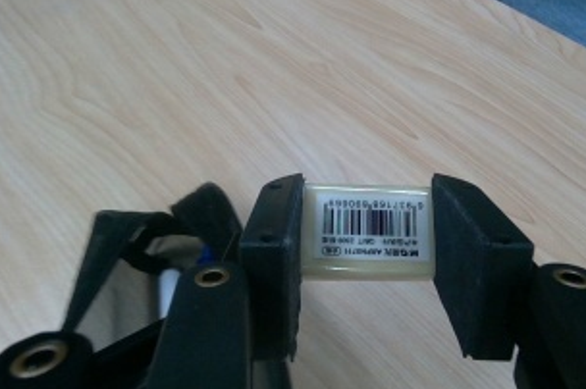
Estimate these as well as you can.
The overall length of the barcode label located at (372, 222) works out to 1.1 in.
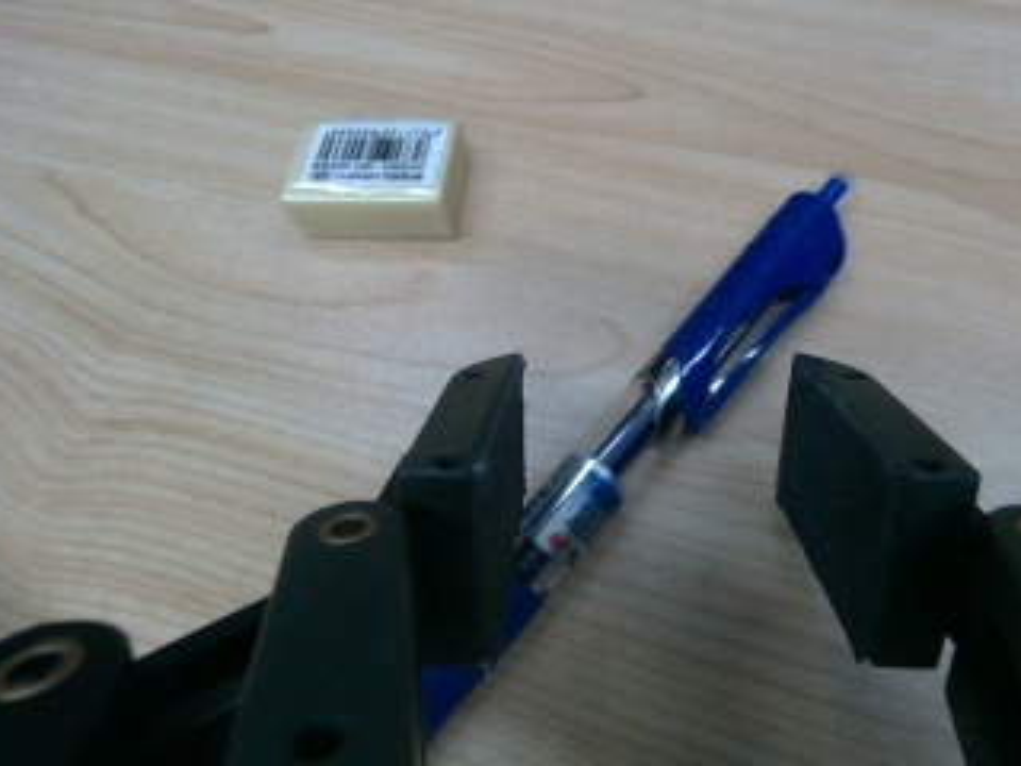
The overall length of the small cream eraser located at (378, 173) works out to 1.3 in.
